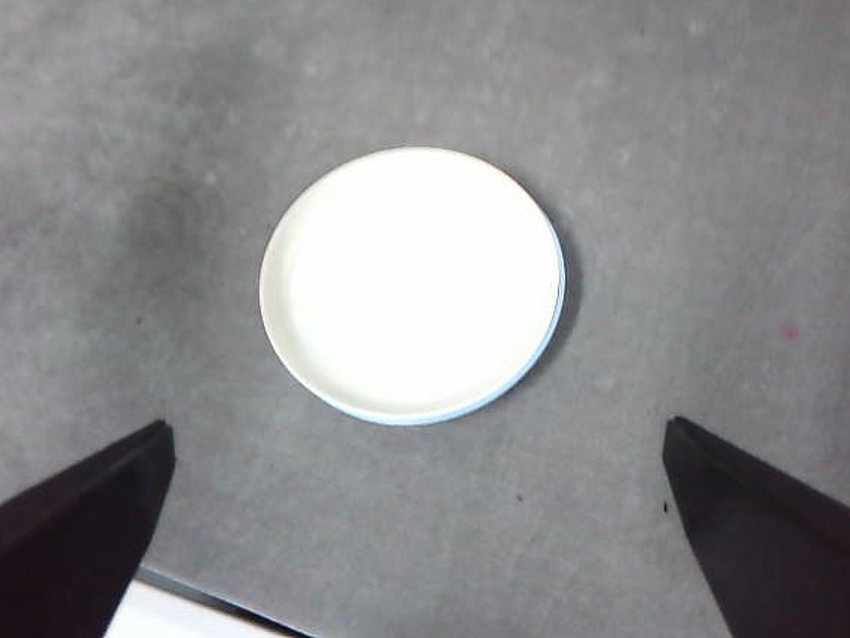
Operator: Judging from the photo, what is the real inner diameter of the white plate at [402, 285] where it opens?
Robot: 198 mm.
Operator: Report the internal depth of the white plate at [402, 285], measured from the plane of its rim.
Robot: 21 mm.
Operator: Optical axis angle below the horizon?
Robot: 64°.
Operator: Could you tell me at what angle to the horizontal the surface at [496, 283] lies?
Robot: 5°.
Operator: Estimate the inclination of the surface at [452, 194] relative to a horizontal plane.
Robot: 26°.
